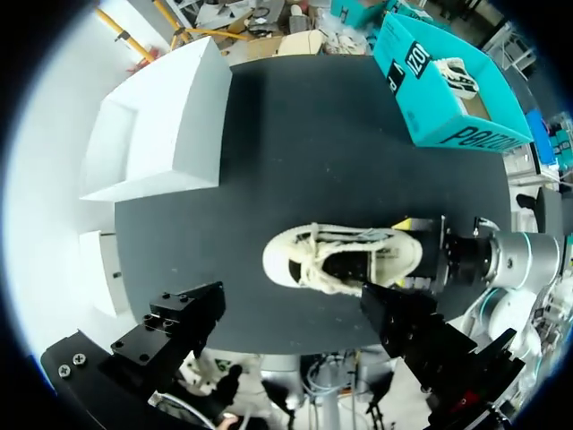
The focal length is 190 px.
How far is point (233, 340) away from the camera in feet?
1.119

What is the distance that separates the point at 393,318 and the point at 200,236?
36.0 cm

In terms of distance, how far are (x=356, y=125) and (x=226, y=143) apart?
256 mm

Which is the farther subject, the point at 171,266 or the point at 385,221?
the point at 171,266

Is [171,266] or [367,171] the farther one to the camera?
[171,266]

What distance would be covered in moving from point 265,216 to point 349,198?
152 millimetres

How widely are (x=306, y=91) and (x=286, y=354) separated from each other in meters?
0.553

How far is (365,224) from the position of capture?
0.317 meters

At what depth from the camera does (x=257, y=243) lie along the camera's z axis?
334 millimetres

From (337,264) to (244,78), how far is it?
43.3 centimetres

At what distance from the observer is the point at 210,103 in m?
0.272

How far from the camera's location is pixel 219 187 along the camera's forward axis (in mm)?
340

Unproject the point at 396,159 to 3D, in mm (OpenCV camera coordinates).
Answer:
(200, -115, 310)

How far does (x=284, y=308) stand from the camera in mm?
330

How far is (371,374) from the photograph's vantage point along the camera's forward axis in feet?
2.341

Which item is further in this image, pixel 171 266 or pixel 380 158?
pixel 171 266

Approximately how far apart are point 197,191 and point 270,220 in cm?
16.4

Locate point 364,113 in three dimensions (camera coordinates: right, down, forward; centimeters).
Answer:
(14.6, -21.3, 31.5)

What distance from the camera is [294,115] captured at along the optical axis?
32.8 cm

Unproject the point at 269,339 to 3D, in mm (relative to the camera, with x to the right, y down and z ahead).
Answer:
(-44, 248, 333)

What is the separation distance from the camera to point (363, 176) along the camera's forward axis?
317 mm
